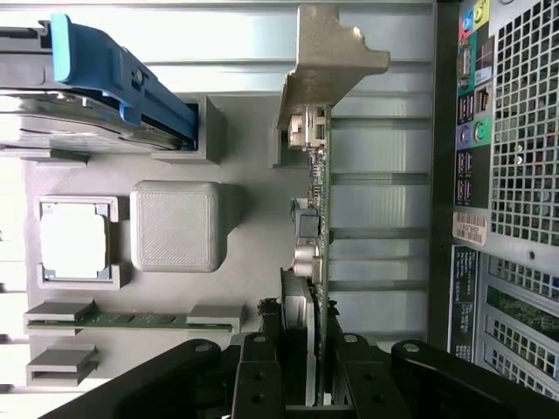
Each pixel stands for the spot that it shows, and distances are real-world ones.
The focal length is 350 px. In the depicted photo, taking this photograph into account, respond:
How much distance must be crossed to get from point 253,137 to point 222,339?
0.475ft

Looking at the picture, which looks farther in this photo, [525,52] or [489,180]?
[489,180]

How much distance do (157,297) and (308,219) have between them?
165mm

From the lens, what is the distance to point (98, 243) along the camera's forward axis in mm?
231

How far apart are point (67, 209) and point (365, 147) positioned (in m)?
0.210

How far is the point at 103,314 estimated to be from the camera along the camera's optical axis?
24.4 cm

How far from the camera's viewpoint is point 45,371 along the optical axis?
0.231 meters

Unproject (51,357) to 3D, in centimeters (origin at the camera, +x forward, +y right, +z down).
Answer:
(24.0, -16.0, 10.1)

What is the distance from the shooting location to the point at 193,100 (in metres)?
0.201

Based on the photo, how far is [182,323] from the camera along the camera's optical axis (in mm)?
232

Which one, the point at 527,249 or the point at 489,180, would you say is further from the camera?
the point at 489,180

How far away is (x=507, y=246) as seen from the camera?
17.9cm

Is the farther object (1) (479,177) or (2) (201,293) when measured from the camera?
(2) (201,293)

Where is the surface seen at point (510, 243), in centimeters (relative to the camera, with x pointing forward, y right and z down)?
(17.8, 12.1, 1.6)

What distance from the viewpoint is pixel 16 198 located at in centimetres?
25.1

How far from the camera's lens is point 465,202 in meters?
0.219

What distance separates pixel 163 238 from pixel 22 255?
218mm

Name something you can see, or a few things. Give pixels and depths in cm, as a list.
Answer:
- gpu [317,219]: 13.1 cm
